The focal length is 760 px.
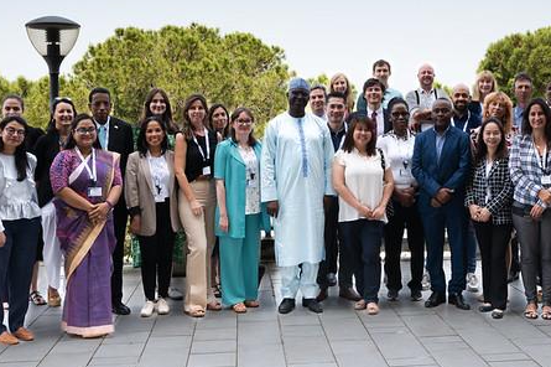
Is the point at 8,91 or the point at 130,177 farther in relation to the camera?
the point at 8,91

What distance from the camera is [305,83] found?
656 centimetres

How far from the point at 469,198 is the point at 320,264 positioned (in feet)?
5.03

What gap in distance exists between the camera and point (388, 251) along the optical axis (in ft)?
22.4

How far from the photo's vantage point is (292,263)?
6557mm

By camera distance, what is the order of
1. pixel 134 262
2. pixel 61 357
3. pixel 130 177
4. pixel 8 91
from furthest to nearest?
pixel 8 91 → pixel 134 262 → pixel 130 177 → pixel 61 357

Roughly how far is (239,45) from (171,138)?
26.9 m

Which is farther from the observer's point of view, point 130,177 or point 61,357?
point 130,177

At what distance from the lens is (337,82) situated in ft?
24.7

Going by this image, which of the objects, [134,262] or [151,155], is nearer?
[151,155]

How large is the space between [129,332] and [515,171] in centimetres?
331

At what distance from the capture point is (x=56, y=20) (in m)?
8.57

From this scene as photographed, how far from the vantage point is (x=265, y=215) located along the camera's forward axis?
7068 millimetres

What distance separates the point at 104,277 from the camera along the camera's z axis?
6.08 metres

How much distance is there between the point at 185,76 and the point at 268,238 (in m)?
16.2

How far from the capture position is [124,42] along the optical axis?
26432 millimetres

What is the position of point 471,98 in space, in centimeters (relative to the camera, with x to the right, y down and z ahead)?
(192, -83, 732)

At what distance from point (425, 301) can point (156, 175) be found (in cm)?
260

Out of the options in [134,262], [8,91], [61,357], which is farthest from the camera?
[8,91]

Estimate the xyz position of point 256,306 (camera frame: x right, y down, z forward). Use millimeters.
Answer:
(-159, 1093, 6829)

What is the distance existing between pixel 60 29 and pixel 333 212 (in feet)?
12.9

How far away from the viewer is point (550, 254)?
19.5 feet

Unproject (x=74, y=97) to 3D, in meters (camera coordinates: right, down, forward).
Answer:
(-6.27, -2.71, 24.46)
